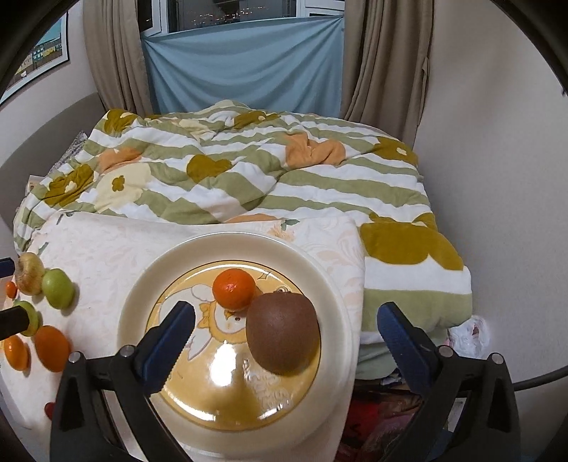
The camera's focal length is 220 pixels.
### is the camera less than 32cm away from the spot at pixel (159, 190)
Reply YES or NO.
NO

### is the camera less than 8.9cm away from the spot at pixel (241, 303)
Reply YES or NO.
NO

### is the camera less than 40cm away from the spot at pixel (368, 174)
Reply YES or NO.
NO

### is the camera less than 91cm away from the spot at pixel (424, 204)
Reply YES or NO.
YES

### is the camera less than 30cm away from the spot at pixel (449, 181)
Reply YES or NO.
NO

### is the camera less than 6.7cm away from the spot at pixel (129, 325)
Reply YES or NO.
NO

